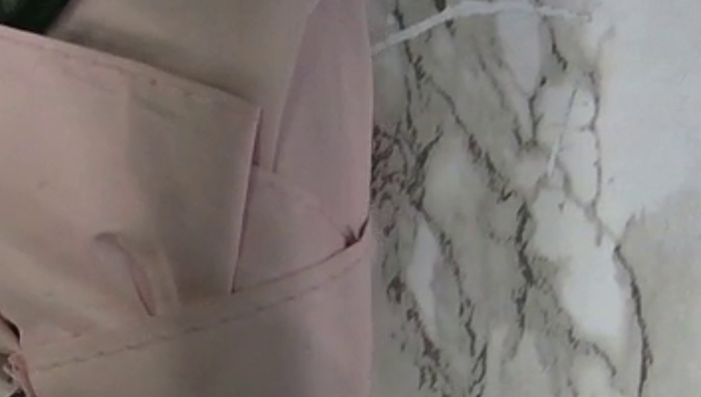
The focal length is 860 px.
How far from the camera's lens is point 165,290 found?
93mm

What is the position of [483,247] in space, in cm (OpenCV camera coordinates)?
(2.5, 1.0, 17.1)

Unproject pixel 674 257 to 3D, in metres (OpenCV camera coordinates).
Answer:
(0.064, 0.012, 0.183)

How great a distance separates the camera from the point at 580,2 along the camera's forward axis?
172 millimetres

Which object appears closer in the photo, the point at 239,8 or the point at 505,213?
the point at 239,8

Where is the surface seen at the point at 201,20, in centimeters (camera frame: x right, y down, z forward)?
(-1.6, -1.8, 8.9)

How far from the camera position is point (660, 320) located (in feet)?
0.60

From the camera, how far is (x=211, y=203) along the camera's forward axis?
0.09 meters

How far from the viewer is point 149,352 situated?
0.09 metres

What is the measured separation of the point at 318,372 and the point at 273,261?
0.048 feet

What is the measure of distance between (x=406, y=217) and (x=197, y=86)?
0.08 m

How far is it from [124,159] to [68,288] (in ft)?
0.06

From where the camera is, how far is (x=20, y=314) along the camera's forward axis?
0.10m

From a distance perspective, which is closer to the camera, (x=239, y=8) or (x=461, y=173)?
(x=239, y=8)

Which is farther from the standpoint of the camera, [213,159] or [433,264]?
[433,264]

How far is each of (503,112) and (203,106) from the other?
91mm

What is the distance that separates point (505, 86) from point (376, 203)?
1.28 inches

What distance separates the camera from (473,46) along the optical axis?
0.17 metres

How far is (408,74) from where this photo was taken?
16.4 centimetres

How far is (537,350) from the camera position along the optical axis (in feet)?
0.58
